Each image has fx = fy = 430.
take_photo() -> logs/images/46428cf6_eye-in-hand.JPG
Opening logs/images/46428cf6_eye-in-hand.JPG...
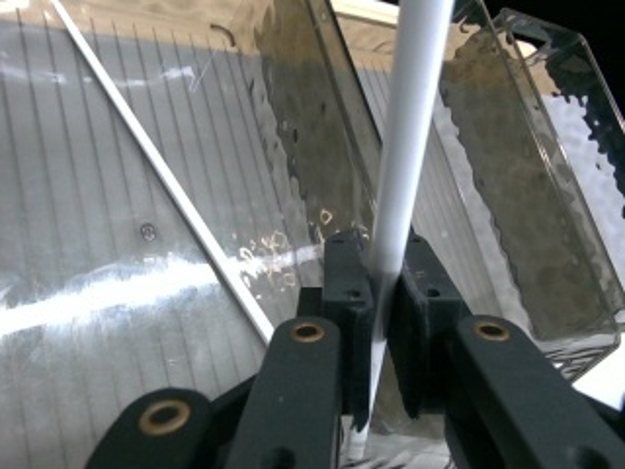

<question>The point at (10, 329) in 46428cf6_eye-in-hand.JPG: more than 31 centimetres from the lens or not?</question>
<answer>No</answer>
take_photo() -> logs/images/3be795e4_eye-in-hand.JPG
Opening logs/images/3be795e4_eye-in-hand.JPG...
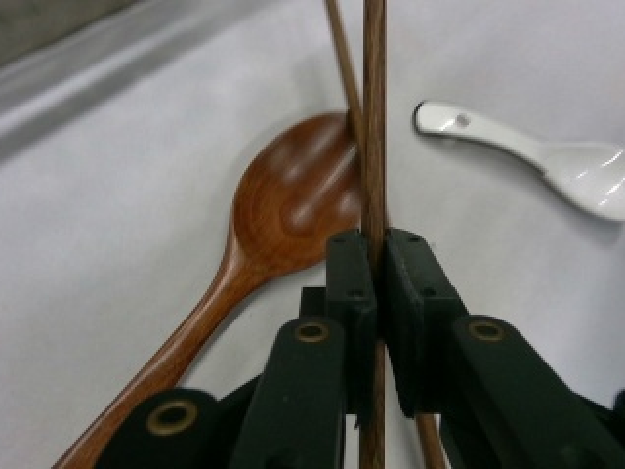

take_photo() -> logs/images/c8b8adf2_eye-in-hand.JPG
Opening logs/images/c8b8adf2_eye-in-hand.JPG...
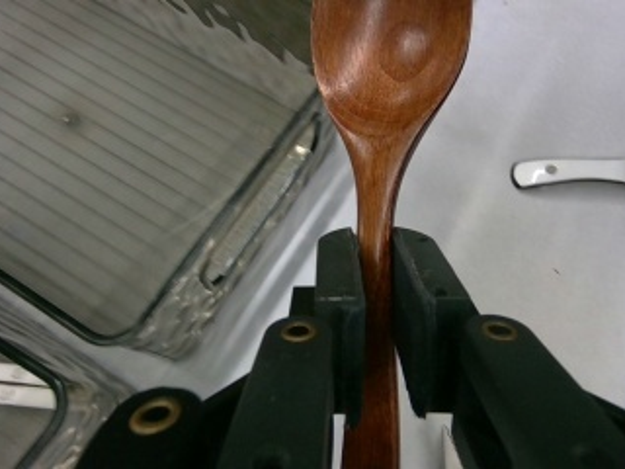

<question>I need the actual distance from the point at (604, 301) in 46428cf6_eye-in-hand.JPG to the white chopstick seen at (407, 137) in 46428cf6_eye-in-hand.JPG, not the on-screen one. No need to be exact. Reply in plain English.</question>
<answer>Between the point at (604, 301) in 46428cf6_eye-in-hand.JPG and the white chopstick seen at (407, 137) in 46428cf6_eye-in-hand.JPG, the distance is 26 centimetres.</answer>
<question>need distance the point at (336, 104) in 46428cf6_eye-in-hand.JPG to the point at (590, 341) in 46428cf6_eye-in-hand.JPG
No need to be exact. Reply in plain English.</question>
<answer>distance from the point at (336, 104) in 46428cf6_eye-in-hand.JPG to the point at (590, 341) in 46428cf6_eye-in-hand.JPG is roughly 23 centimetres</answer>
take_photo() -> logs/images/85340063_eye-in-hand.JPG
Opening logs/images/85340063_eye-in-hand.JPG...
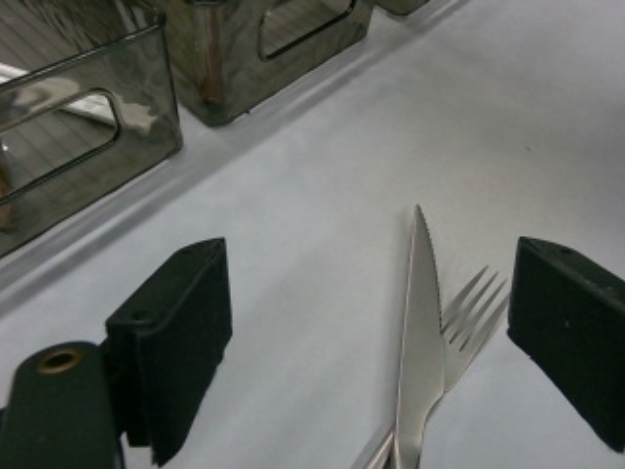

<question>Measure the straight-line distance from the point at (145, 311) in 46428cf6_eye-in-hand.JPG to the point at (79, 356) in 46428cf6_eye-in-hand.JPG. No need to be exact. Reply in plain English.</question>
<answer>The point at (145, 311) in 46428cf6_eye-in-hand.JPG and the point at (79, 356) in 46428cf6_eye-in-hand.JPG are 3 centimetres apart.</answer>
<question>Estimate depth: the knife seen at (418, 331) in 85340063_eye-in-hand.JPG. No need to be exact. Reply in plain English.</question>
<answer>The range from the camera to the knife seen at (418, 331) in 85340063_eye-in-hand.JPG is 19 centimetres.</answer>
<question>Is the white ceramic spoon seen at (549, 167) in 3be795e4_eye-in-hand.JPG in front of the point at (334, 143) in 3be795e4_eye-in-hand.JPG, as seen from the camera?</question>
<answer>No</answer>
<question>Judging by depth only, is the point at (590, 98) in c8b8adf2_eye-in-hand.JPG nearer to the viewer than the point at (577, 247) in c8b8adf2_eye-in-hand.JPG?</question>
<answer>No</answer>
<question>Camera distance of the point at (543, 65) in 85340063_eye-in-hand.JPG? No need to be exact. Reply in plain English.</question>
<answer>Looking through the camera, the point at (543, 65) in 85340063_eye-in-hand.JPG is about 32 centimetres away.</answer>
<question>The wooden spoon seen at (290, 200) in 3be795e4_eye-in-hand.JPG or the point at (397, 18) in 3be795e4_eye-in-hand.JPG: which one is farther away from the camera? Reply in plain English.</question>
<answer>In terms of distance to the camera, between the wooden spoon seen at (290, 200) in 3be795e4_eye-in-hand.JPG and the point at (397, 18) in 3be795e4_eye-in-hand.JPG the larger belongs to the point at (397, 18) in 3be795e4_eye-in-hand.JPG.</answer>
